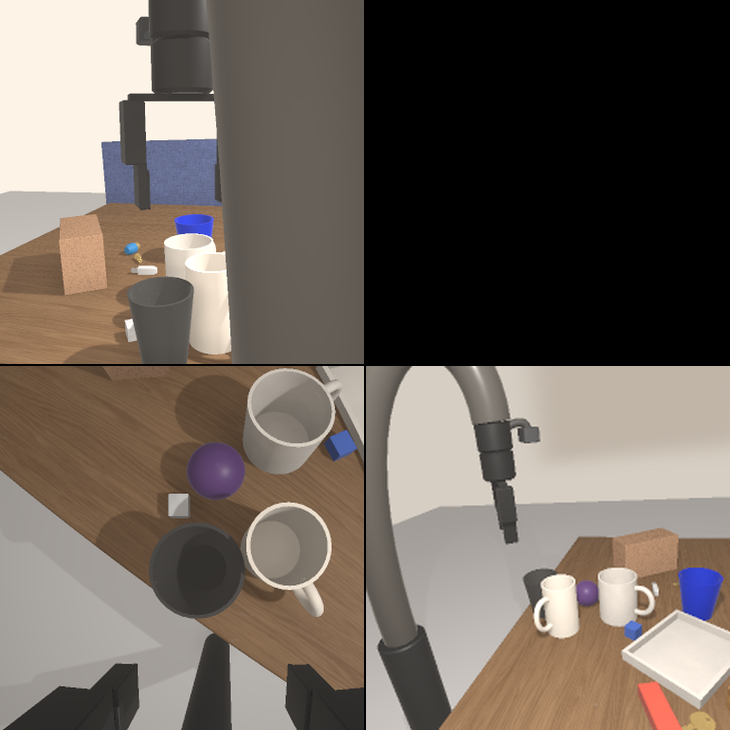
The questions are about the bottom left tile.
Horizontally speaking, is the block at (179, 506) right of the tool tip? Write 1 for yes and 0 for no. 0
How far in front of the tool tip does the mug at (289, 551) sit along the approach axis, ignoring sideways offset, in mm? About 188 millimetres along the axis.
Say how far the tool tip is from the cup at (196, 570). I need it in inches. Roughly 7.9 inches.
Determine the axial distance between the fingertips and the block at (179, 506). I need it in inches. 7.0 inches from the fingertips.
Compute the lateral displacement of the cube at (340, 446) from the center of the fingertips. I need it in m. 0.132 metres to the right, approximately.
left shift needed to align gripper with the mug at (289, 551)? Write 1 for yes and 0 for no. 0
